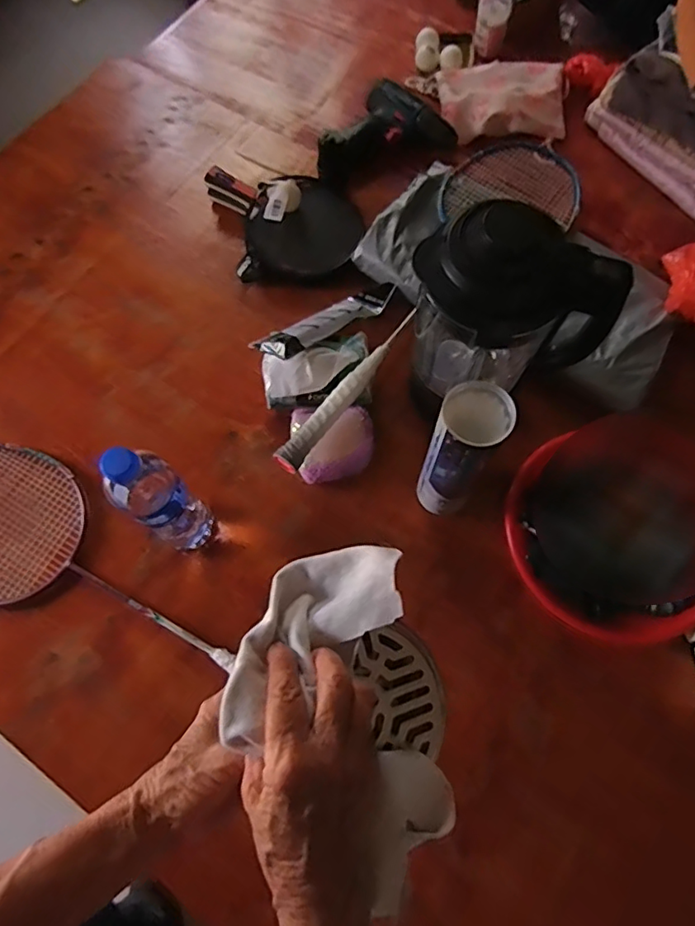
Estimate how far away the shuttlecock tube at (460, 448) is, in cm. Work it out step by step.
Opposite edges: (484, 381), (438, 516)
Actual size ≈ 15.4 cm
Size in the image = √((484 - 438)² + (516 - 381)²) = 143 px
Focal length ≈ 560 px
Distance = focal length · actual size / size in the image = 560 · 15.4 / 143 = 60.3 cm
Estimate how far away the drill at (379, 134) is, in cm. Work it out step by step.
Opposite edges: (318, 176), (452, 127)
Actual size ≈ 22.3 cm
Size in the image = √((452 - 318)² + (176 - 127)²) = 143 px
Distance = focal length · actual size / size in the image = 560 · 22.3 / 143 = 87.3 cm
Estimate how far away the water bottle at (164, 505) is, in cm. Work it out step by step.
Opposite edges: (99, 457), (213, 538)
Actual size ≈ 14.9 cm
Size in the image = √((213 - 99)² + (538 - 457)²) = 140 px
Distance = focal length · actual size / size in the image = 560 · 14.9 / 140 = 59.6 cm
